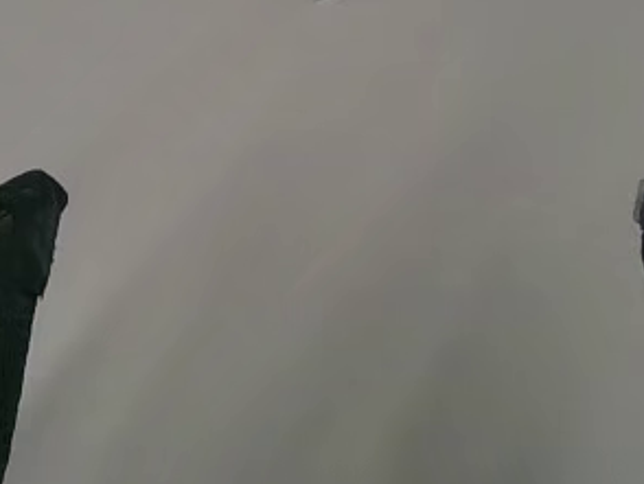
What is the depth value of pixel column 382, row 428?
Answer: approx. 6.8 in
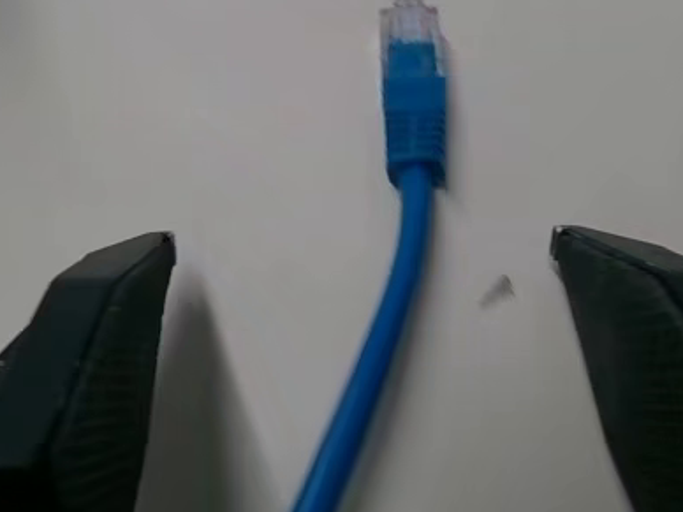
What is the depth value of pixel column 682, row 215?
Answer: approx. 4.7 in
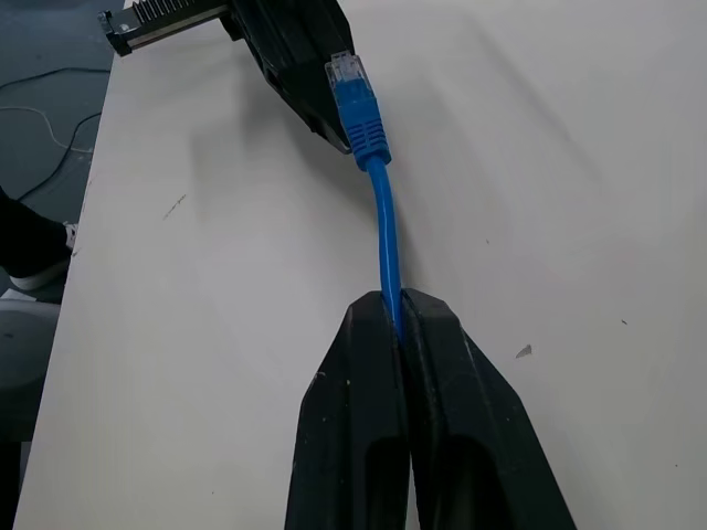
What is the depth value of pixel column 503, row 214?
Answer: approx. 7.1 in
